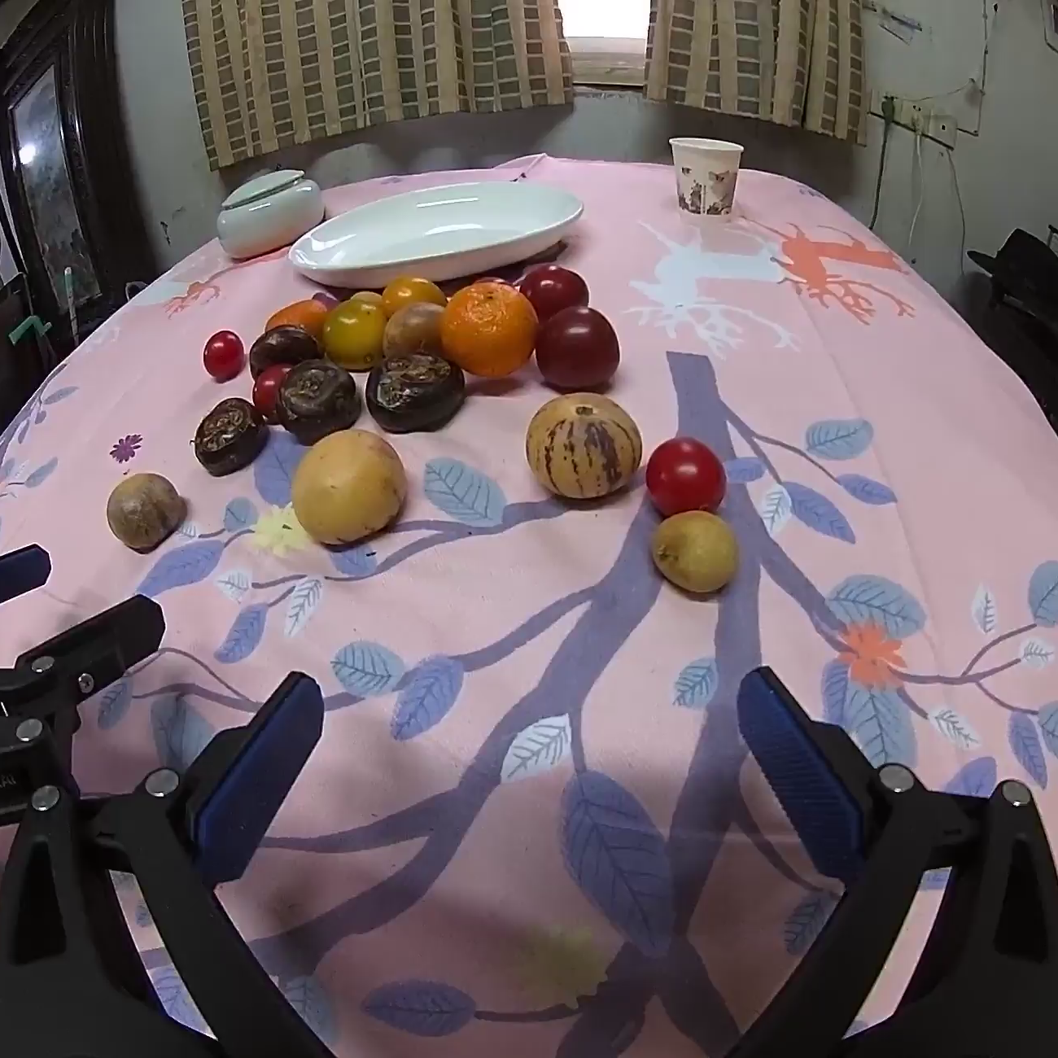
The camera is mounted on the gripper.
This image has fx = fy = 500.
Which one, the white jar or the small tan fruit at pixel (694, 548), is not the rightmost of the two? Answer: the white jar
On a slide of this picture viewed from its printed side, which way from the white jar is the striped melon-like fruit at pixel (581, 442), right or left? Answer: right
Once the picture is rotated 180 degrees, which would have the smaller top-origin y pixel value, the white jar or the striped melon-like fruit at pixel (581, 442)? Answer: the striped melon-like fruit
